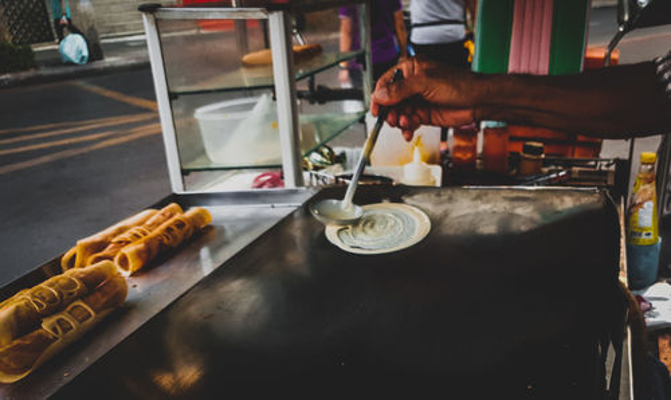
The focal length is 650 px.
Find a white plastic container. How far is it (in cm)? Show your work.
Pixel: (240, 130)
Opposite edges: (199, 124), (278, 137)
Apparent span = sqrt((278 - 199)^2 + (137 - 124)^2) = 80 px
Physical span ≈ 17.2 cm
Distance from the camera = focal length * physical span / apparent span = 650 * 17.2 / 80 = 139.8 cm
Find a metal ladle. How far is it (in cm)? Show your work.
Pixel: (345, 204)
Opposite edges: (330, 223), (401, 71)
Apparent span = sqrt((401 - 330)^2 + (223 - 71)^2) = 168 px
Physical span ≈ 25.4 cm
Distance from the camera = focal length * physical span / apparent span = 650 * 25.4 / 168 = 98.3 cm
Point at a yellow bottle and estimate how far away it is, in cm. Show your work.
Pixel: (643, 204)
Opposite edges: (640, 244), (647, 152)
Apparent span = sqrt((647 - 640)^2 + (244 - 152)^2) = 92 px
Physical span ≈ 19.9 cm
Distance from the camera = focal length * physical span / apparent span = 650 * 19.9 / 92 = 140.6 cm
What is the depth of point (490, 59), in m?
1.710
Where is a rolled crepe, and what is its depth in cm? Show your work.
Pixel: (136, 234)
Opposite edges: (87, 265), (179, 206)
Apparent span = sqrt((179 - 87)^2 + (265 - 206)^2) = 109 px
Physical span ≈ 18.4 cm
Distance from the camera = focal length * physical span / apparent span = 650 * 18.4 / 109 = 109.7 cm
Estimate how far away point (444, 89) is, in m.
1.077
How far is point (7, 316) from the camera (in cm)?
88.2
